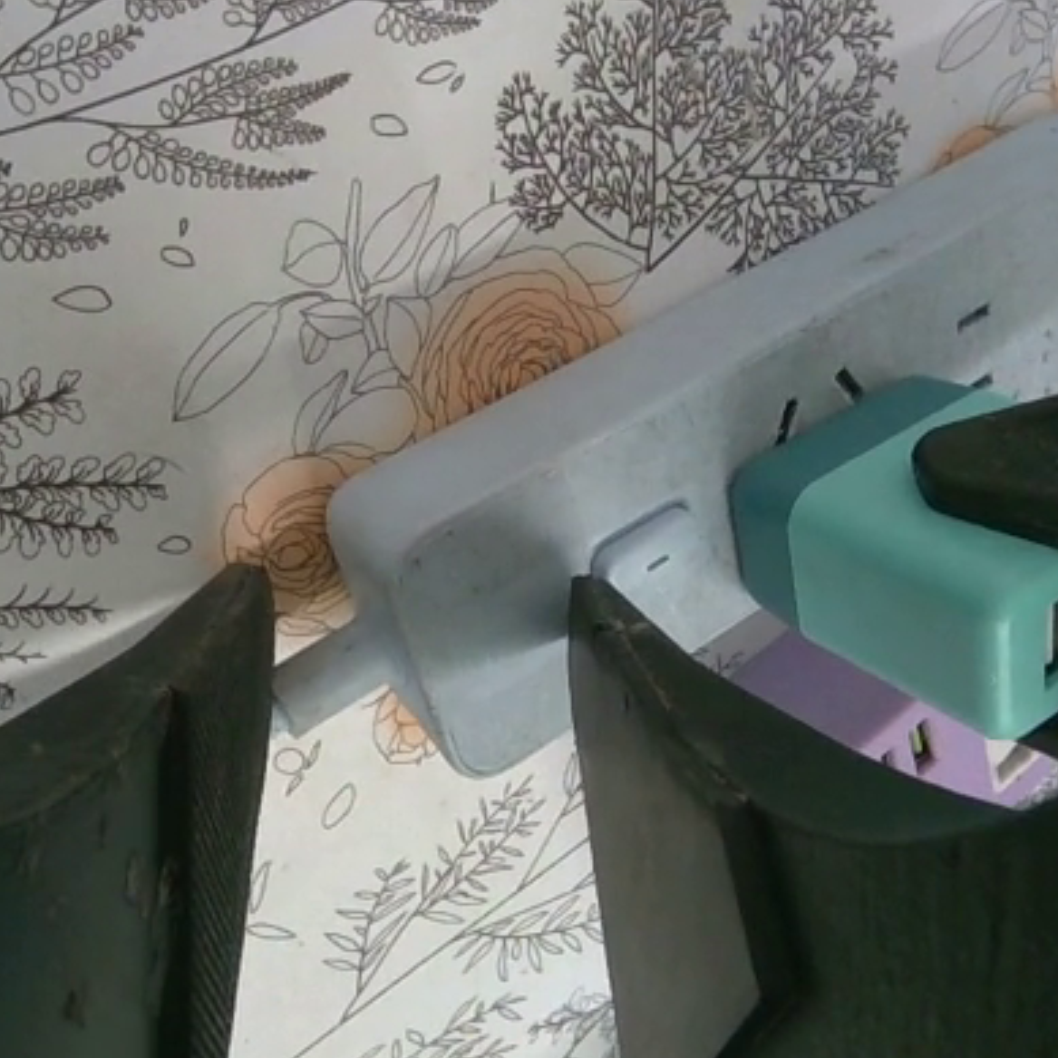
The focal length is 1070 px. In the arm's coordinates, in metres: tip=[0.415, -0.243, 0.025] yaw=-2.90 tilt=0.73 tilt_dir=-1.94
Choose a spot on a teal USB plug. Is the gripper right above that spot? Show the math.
Teal USB plug: at (991, 626)
Going straight down, the gripper lands at: (417, 593)
Gap right in the picture ≈ 0.048 m
Gap up in the picture ≈ 0.007 m (measured parallel to the ground, though from here the point appears below the landing spot)
Picture right, in the arm's axes = (cos(yaw), sin(yaw)) = (cos(-2.90), sin(-2.90)) = (-0.971, -0.239)
Picture up, in the arm's axes = (-sin(yaw), cos(yaw)) = (0.239, -0.971)
Move = gap right × picture right + gap up × picture up = 0.048 × (-0.971, -0.239) + 0.007 × (0.239, -0.971) = (-0.045, -0.018) m
Target = tip + move = (0.415, -0.243) + (-0.045, -0.018) = (0.370, -0.261) m
Distance to move = √((-0.045)² + (-0.018)²) = 0.048 m
Lined up (within 0.02 m)? 0.048 ≥ 0.02, so no
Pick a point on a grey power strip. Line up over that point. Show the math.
Grey power strip: at (1032, 267)
Going straight down, the gripper lands at: (417, 593)
Gap right in the picture ≈ 0.111 m
Gap up in the picture ≈ 0.040 m
Picture right, in the arm's axes = (cos(yaw), sin(yaw)) = (cos(-2.90), sin(-2.90)) = (-0.971, -0.239)
Picture up, in the arm's axes = (-sin(yaw), cos(yaw)) = (0.239, -0.971)
Move = gap right × picture right + gap up × picture up = 0.111 × (-0.971, -0.239) + 0.040 × (0.239, -0.971) = (-0.098, -0.065) m
Target = tip + move = (0.415, -0.243) + (-0.098, -0.065) = (0.317, -0.308) m
Distance to move = √((-0.098)² + (-0.065)²) = 0.118 m
Already lined up (within 0.02 m)? 0.118 ≥ 0.02, so no
